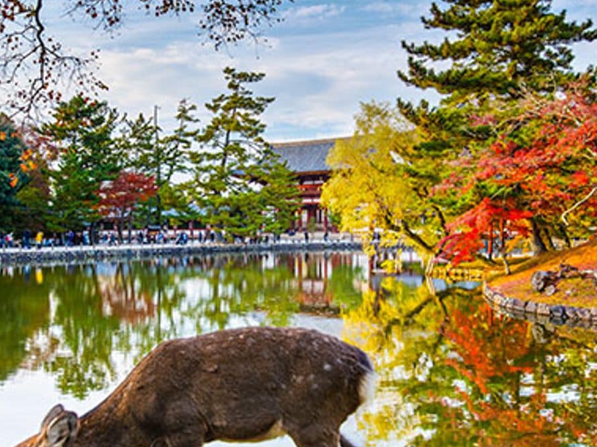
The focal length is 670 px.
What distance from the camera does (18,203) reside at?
41.6 metres

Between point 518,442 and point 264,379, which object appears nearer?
point 264,379

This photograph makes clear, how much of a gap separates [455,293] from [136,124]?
101 feet

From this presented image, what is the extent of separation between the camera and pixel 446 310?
19.8 metres

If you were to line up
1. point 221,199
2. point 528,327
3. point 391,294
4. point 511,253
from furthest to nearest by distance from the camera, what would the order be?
1. point 221,199
2. point 511,253
3. point 391,294
4. point 528,327

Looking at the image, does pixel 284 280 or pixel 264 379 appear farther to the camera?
pixel 284 280

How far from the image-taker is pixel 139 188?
45.8 meters

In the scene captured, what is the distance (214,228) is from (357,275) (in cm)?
1986

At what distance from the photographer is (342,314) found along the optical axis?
19189 millimetres

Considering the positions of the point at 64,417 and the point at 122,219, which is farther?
the point at 122,219

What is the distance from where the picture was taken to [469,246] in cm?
2617

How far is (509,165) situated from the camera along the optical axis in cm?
2134

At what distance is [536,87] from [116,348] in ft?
58.4

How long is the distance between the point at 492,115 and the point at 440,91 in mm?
2407

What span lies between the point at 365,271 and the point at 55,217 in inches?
838

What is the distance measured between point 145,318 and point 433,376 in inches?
368

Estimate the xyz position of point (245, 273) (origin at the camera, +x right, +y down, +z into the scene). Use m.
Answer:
(-2.61, 2.46, 32.62)

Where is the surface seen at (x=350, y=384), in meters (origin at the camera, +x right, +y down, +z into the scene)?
(0.28, 0.89, 3.64)

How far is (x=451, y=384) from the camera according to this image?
36.0ft

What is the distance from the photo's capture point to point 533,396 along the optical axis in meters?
10.2

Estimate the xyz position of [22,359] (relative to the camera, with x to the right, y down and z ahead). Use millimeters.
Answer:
(-5193, 2564, 12440)

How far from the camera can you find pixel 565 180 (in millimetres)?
21383

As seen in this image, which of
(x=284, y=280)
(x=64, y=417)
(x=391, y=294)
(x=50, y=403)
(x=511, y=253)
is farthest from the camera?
(x=511, y=253)
